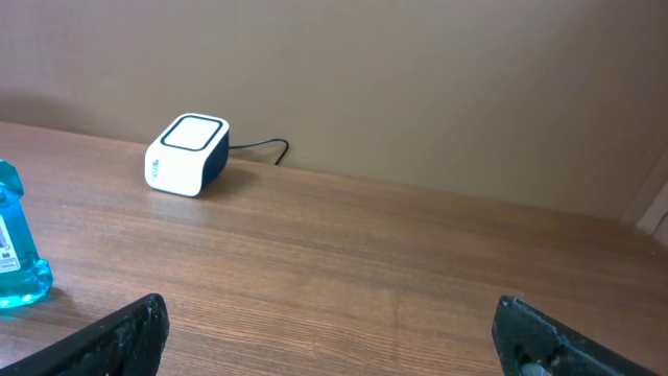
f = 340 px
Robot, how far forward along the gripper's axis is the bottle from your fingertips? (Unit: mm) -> 152 mm
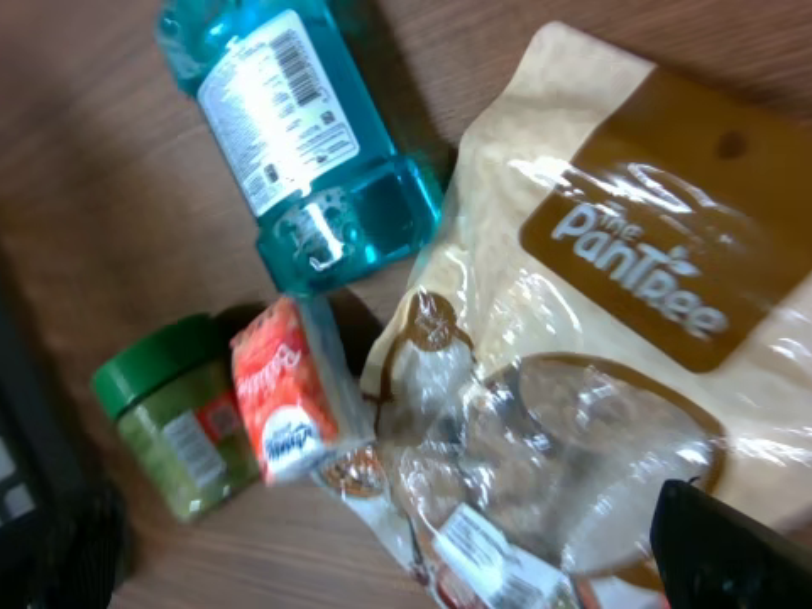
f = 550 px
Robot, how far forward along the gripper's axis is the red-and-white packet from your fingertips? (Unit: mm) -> 110 mm
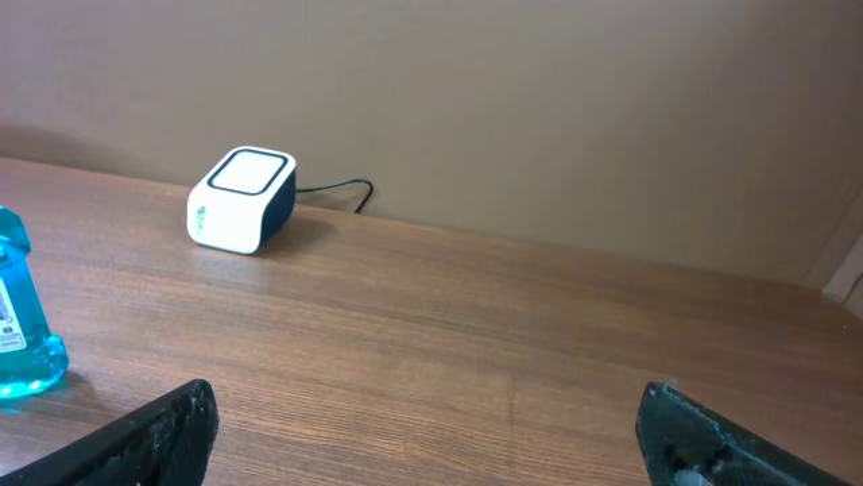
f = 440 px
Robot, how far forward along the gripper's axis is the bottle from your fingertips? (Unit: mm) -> 153 mm
